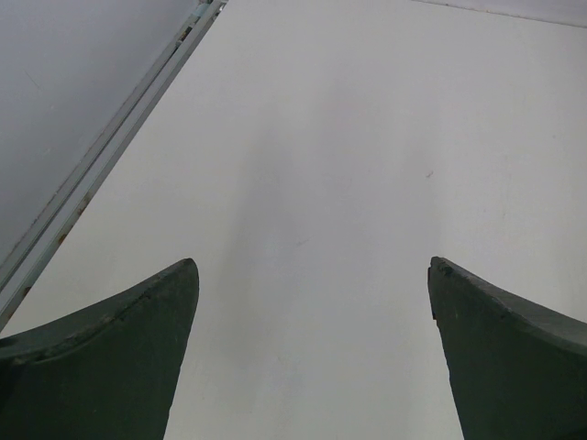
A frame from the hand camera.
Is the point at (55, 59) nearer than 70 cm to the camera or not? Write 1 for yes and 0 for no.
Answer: 1
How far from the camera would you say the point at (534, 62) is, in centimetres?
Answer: 37 cm or so.
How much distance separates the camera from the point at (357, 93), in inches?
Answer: It's about 14 in away.
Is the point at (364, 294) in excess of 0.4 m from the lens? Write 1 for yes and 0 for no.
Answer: 0
